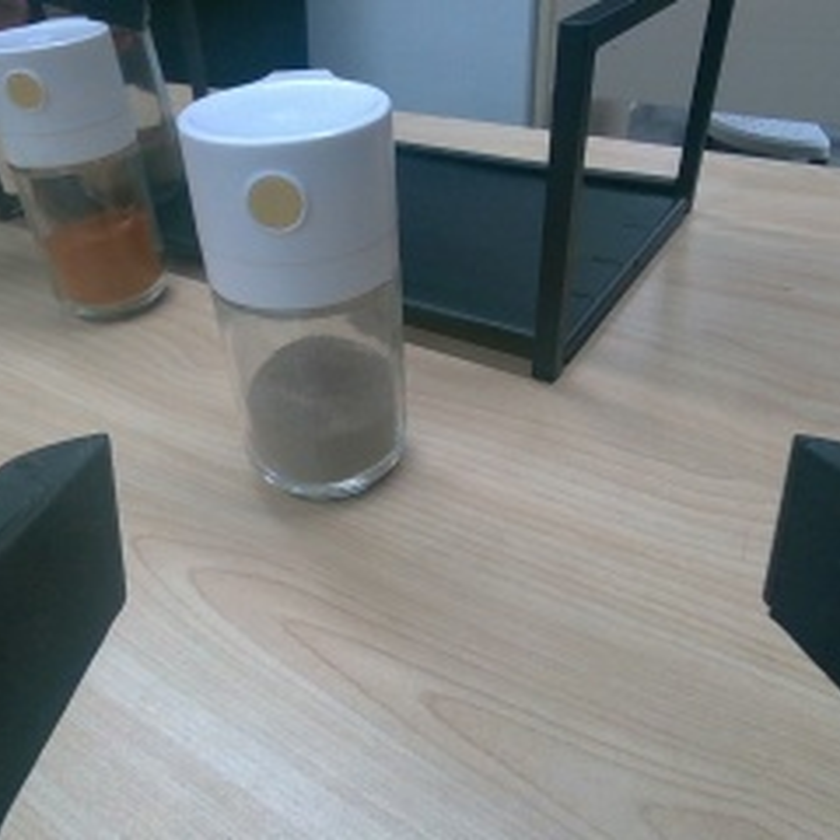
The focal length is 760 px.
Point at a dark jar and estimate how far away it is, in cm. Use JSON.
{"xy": [313, 285], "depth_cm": 22.5}
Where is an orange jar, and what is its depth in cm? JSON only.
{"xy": [78, 166], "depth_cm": 35.3}
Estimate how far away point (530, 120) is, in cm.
175.3
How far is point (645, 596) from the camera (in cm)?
24.1
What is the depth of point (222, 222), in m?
0.219
